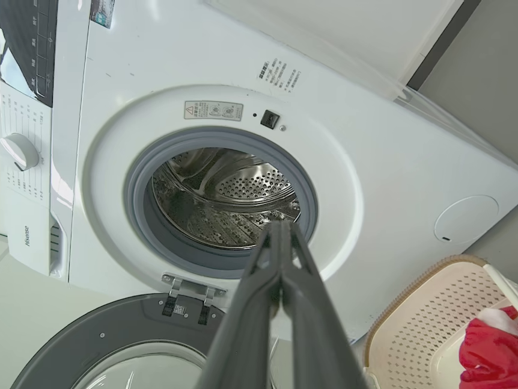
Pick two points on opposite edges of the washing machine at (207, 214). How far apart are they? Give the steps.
Real size ~ 89.8 cm
Edges: (6, 216), (506, 213)
Size in pixels = sqrt((506 - 6)**2 + (216 - 213)**2) = 500 px
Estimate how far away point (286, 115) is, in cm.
42.1
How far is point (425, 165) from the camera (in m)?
0.453
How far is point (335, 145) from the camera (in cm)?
44.7
